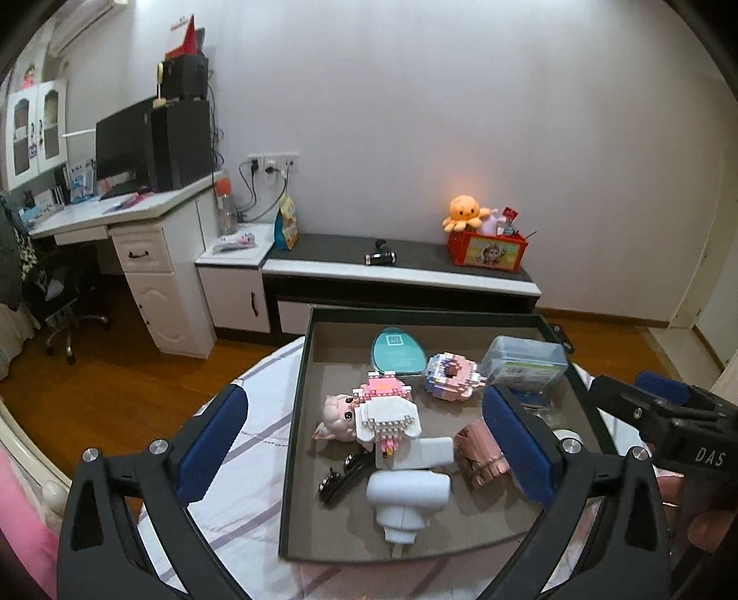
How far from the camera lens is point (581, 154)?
3.296 ft

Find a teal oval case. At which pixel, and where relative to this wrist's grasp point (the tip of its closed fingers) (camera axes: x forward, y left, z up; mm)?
(397, 353), offset (140, -34, -13)

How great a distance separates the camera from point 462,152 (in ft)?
3.603

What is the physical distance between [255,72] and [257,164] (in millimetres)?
463

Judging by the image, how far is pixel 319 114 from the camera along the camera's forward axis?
1.022m

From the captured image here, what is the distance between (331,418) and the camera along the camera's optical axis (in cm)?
21.0

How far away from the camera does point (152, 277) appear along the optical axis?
0.884 metres

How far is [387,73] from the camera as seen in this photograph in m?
0.906

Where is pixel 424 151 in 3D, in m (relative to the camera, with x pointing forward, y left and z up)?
(1.111, -0.274, 0.674)

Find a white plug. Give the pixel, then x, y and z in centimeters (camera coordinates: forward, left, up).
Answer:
[408,496], at (15.1, -3.0, -12.4)

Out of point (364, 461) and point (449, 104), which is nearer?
point (364, 461)

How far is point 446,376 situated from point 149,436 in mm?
1155

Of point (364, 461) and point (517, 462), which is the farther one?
point (364, 461)

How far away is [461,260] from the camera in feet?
3.863

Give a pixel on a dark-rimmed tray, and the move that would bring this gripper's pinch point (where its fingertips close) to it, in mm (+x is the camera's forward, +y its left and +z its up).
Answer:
(295, 415), offset (62, 49, -47)

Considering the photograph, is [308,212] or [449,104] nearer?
[449,104]

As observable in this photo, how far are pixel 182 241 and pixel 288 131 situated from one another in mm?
655

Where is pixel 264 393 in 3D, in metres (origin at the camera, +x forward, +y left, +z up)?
(0.265, 0.098, -0.090)

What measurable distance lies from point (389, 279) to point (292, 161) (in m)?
0.700

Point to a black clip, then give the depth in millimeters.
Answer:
(345, 480), 190 millimeters

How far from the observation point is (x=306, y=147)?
3.647ft
